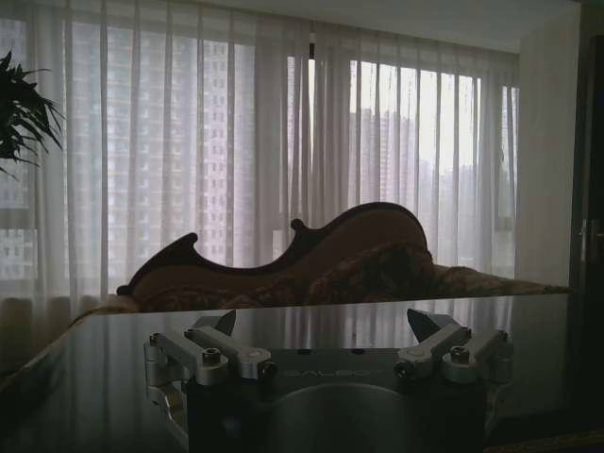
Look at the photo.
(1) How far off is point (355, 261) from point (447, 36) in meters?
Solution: Around 1.83 meters.
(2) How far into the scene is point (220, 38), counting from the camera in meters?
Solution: Roughly 2.45 meters from the viewpoint.
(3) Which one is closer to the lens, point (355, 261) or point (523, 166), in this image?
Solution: Point (355, 261) is in front.
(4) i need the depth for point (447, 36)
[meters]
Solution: 2.58 meters or so.
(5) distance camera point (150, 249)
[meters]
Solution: About 2.36 meters.
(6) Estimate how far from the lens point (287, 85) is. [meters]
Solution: 2.59 meters, roughly.
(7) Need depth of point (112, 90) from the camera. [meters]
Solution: It's about 2.29 meters away.
